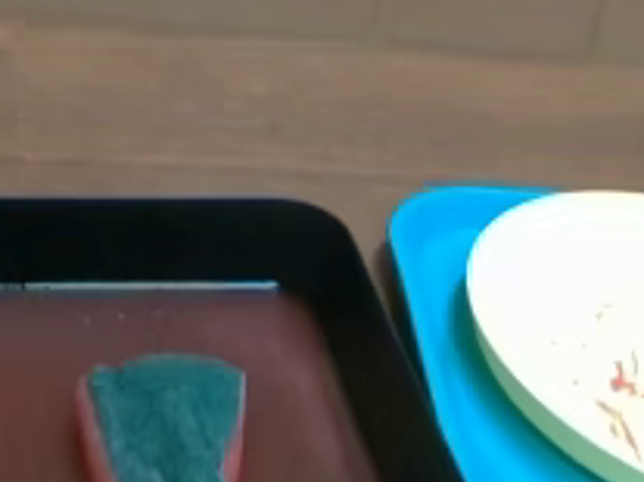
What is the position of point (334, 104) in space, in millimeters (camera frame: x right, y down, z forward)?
(6, -76, 555)

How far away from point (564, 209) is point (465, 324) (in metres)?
0.095

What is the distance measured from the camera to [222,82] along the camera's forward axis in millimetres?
555

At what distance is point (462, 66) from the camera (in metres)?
0.623

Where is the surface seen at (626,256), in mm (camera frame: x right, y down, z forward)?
(132, 6, 458)

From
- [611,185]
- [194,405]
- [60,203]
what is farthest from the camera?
[611,185]

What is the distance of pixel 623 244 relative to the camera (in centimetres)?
46.4

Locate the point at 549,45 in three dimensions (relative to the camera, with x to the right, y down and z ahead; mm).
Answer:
(146, -128, 664)

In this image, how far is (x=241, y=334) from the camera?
37.4 centimetres

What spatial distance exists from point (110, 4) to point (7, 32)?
0.064 metres

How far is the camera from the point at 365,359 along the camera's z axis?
1.175 ft

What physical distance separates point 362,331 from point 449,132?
21.2 cm

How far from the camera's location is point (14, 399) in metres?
0.327

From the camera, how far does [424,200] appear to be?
45.5 centimetres

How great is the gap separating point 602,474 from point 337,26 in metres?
0.358

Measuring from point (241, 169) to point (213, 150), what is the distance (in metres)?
0.020

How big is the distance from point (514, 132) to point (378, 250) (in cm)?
15.3

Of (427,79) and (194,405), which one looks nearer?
(194,405)

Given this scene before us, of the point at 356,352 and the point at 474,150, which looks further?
the point at 474,150

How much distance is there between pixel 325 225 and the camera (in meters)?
0.381

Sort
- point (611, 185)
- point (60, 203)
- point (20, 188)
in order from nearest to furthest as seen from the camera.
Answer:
point (60, 203) < point (20, 188) < point (611, 185)

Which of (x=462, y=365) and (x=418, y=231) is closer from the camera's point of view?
(x=462, y=365)

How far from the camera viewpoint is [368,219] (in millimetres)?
464
